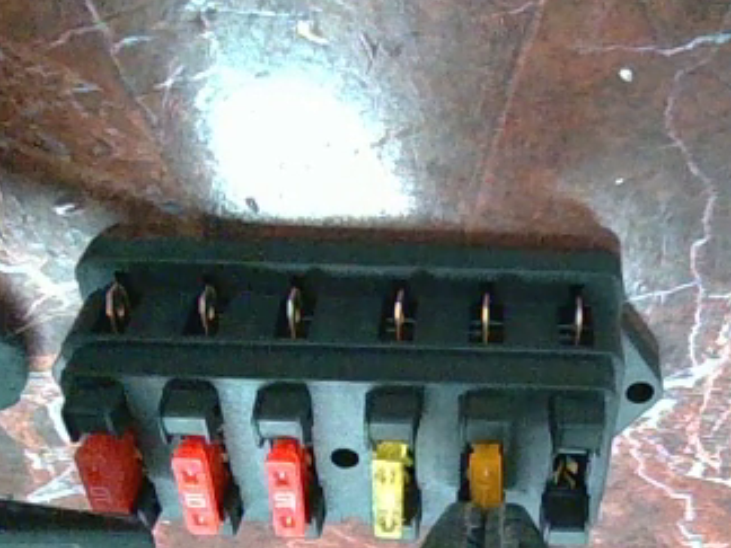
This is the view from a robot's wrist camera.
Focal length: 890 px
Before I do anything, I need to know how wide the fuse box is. Around 0.049 m, I'd say.
